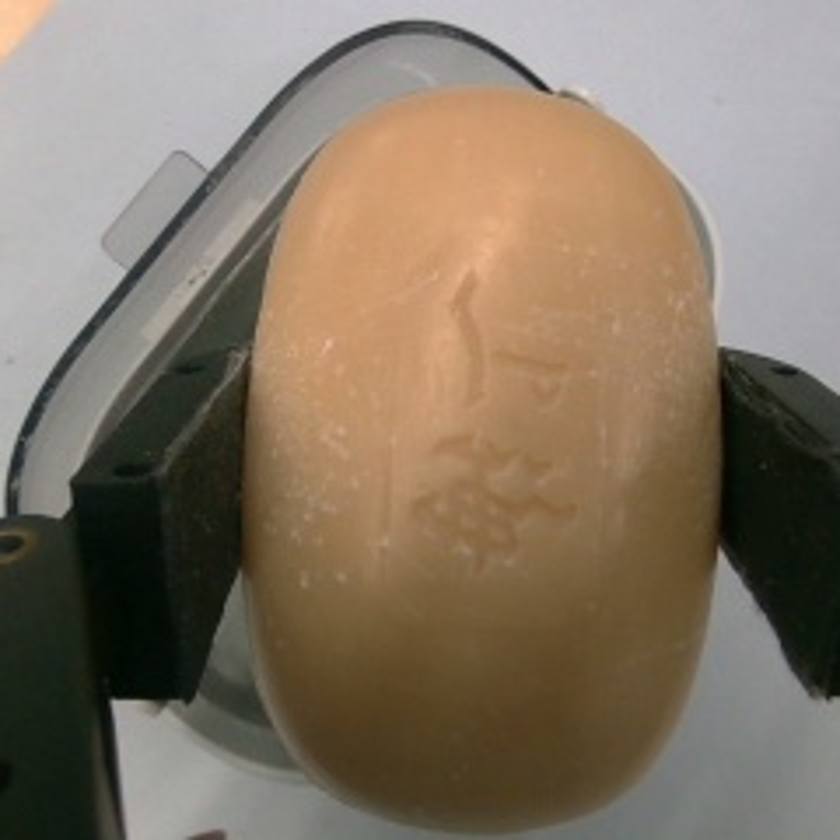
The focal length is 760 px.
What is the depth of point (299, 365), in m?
0.082
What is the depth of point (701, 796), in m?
0.163
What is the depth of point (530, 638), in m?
0.075
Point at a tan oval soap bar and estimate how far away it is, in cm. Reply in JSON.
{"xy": [484, 414], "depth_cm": 7.6}
